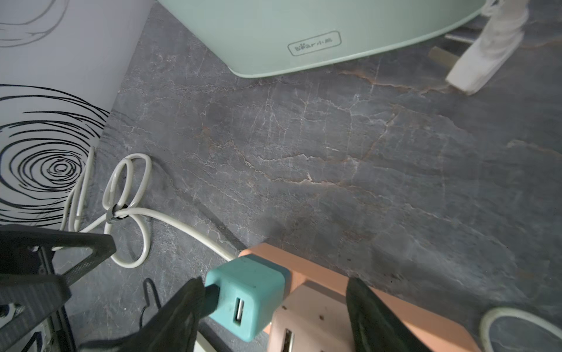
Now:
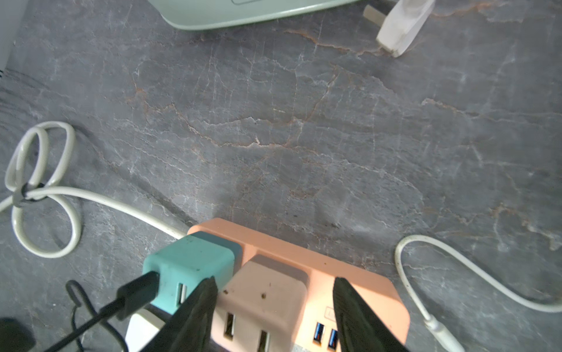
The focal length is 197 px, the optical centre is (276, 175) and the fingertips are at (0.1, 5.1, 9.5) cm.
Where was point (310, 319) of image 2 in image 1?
out of view
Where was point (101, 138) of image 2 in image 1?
[172, 168]
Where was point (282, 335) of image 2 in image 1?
out of view
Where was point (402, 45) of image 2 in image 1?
[479, 84]
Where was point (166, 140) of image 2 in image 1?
[225, 172]
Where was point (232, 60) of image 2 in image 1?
[287, 101]
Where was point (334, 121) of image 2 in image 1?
[394, 162]
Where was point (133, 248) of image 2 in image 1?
[190, 268]
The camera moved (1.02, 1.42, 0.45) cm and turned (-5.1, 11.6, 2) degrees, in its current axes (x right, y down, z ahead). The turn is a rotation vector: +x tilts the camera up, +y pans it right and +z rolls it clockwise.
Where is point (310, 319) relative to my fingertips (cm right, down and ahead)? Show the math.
Same point in image 1: out of view, so can't triangulate
Depth by eye ≈ 11.7 cm
Right of the camera ≈ 2.0 cm
Down from the camera ≈ 8.0 cm
From the fingertips = (right, down, depth) - fingertips = (2.0, 8.0, 11.7) - (0.1, 5.1, 9.5) = (1.9, 2.9, 2.2) cm
If I closed now, would that point be between the fingertips? no
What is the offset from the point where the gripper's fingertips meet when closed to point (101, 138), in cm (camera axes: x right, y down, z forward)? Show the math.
Same point in image 1: (172, 168)
Lens distortion: small, but non-square pixels can throw off triangulation
Depth by eye ≈ 23.0 cm
Right of the camera ≈ -20.5 cm
Down from the camera ≈ -4.0 cm
From the fingertips = (right, down, depth) - fingertips = (-20.5, -4.0, 23.0) - (0.1, 5.1, 9.5) = (-20.6, -9.1, 13.5) cm
If I closed now, would that point be between the fingertips? no
